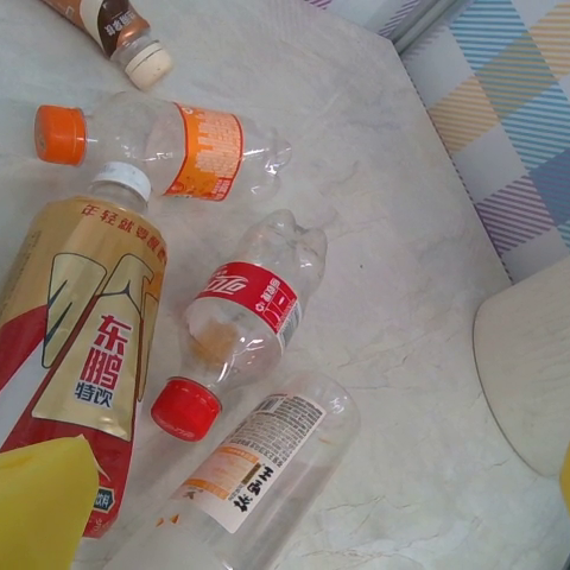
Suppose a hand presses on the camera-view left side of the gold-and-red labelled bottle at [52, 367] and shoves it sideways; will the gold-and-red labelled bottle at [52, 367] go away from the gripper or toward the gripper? toward the gripper
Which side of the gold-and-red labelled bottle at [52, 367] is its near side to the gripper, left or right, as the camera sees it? right
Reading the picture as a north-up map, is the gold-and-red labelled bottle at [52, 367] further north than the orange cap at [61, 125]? no
